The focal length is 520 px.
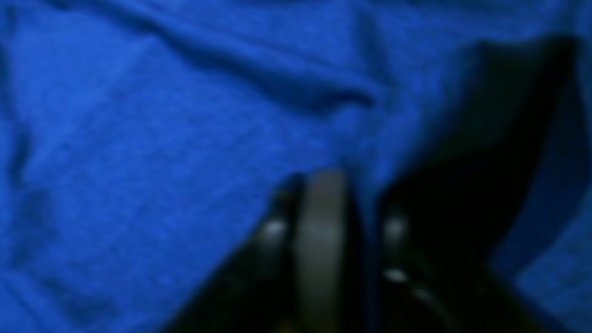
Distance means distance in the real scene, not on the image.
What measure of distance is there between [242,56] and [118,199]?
2.87 inches

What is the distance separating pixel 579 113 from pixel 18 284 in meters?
0.21

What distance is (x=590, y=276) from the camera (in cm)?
10.2

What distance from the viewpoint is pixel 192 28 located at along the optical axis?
227mm

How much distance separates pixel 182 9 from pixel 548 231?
187 millimetres

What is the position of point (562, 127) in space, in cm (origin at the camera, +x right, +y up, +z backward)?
(6.5, 1.0, -12.1)

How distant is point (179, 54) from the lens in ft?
0.76

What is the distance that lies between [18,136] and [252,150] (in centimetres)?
14.1

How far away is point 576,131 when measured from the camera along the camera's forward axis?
119 mm

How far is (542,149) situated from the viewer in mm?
122

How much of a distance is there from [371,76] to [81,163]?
0.13m

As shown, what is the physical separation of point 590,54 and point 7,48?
30.2 cm

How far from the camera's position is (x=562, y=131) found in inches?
4.76

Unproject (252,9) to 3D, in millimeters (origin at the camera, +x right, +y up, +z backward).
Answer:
(-15, 61, -221)

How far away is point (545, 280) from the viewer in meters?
0.11

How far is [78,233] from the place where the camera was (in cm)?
21.9

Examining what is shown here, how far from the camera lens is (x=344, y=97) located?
0.567 feet

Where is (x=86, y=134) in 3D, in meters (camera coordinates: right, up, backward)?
(-0.087, 0.012, -0.243)
